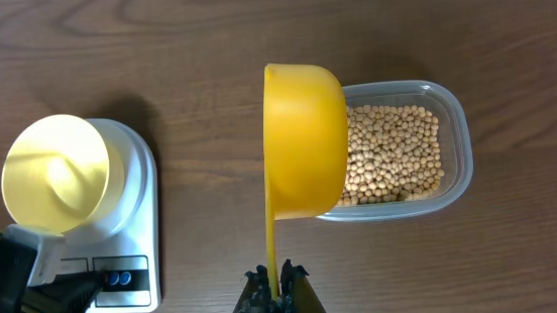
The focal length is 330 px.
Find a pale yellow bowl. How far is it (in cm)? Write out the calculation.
Position in the image: (63, 175)
Edge pixels: (2, 174), (123, 174)
Size in pixels = 123 - 2 = 121 px
True size ≈ 12.0 cm
Depth = focal length * true size / size in pixels = 330 * 12.0 / 121 = 32.7 cm
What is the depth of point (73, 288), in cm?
30.7
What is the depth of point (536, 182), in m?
0.32
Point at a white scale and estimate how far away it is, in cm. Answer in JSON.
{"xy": [112, 245], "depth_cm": 35.9}
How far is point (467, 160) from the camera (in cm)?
26.6
